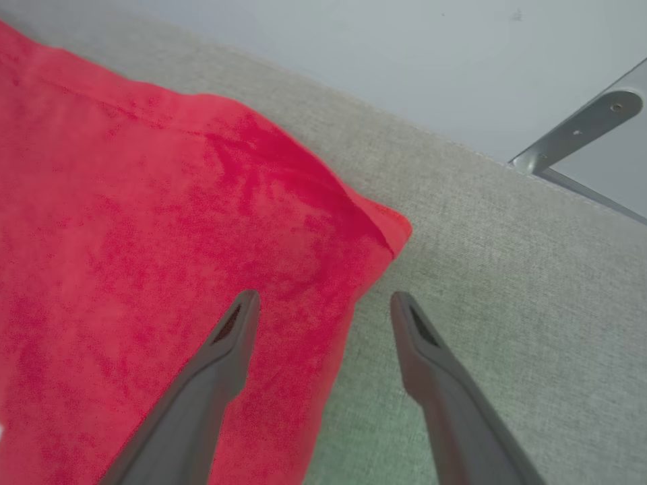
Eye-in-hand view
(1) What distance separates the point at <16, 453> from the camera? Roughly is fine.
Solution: 11 cm
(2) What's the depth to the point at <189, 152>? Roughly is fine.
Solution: 19 cm
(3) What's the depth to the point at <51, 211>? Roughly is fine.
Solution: 16 cm
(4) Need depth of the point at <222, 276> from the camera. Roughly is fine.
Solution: 17 cm
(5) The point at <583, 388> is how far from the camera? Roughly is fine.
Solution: 18 cm
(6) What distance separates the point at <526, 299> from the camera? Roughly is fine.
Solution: 18 cm
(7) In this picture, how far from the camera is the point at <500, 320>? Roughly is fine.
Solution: 18 cm
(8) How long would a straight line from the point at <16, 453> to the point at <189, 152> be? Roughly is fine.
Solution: 15 cm
